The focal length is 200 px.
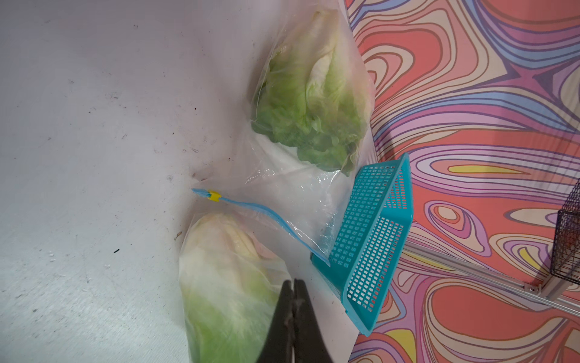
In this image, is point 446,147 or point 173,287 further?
point 446,147

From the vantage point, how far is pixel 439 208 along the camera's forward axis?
0.671m

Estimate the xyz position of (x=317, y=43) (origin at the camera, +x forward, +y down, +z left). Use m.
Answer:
(0.249, -0.155, -0.032)

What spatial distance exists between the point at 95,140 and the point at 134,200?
58mm

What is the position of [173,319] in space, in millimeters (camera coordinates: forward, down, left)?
(244, 158, 141)

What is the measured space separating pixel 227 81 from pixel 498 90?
1.634 feet

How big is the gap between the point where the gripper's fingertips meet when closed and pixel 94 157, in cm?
19.8

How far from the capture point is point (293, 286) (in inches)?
3.57

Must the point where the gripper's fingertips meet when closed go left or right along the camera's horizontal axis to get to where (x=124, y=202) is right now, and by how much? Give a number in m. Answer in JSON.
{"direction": "left", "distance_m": 0.159}

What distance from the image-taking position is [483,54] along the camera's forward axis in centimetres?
36.6

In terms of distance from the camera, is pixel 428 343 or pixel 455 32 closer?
pixel 455 32

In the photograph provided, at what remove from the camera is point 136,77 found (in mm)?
186

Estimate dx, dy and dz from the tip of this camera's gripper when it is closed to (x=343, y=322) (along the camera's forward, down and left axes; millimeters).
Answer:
(517, 354, -159)

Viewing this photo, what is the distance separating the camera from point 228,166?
0.265 m

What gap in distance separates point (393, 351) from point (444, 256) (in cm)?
39.3

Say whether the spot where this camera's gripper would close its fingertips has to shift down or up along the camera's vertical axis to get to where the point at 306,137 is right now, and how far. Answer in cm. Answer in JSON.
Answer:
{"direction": "up", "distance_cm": 10.0}

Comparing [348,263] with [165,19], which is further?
[348,263]

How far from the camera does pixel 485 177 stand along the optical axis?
0.517m

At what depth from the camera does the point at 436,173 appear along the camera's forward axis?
0.589 m

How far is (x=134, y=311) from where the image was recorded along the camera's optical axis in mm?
213

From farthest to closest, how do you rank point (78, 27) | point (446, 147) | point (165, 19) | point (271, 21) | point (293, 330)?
point (446, 147), point (271, 21), point (165, 19), point (78, 27), point (293, 330)

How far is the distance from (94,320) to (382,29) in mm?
603

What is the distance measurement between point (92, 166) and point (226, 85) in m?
0.153

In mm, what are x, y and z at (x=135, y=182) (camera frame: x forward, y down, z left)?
(197, 3, 151)

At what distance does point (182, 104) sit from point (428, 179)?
0.671 metres

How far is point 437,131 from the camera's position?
507 millimetres

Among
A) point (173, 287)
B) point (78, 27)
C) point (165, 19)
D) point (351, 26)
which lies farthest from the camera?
point (351, 26)
